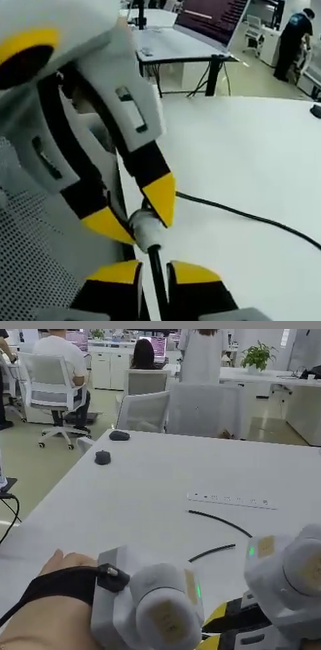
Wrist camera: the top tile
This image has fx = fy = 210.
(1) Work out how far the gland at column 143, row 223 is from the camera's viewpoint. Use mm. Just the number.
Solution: 125
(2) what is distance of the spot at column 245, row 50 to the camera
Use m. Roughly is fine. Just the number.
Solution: 3.82
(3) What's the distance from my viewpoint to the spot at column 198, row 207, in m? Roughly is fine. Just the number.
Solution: 0.33
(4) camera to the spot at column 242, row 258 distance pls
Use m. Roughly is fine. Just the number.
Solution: 0.27
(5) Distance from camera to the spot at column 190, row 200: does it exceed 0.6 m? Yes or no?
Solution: No.
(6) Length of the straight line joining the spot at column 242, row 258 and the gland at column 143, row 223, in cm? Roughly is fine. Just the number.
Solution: 23
